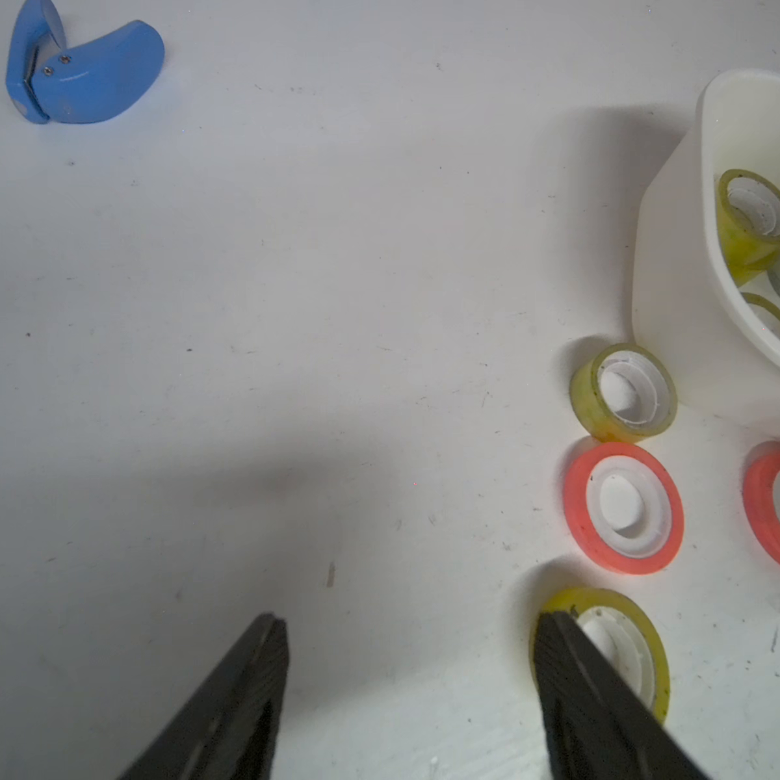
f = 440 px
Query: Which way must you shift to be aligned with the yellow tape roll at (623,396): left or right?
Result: right
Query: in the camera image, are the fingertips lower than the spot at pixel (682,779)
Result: no
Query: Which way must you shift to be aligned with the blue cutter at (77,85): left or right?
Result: left
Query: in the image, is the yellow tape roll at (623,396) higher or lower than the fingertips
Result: higher
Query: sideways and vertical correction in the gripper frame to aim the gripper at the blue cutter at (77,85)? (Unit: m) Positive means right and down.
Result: [-0.148, -0.110]
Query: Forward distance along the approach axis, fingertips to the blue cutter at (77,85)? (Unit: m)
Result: 0.165
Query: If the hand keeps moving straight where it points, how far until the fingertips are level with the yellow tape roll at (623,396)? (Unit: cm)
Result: 12.1
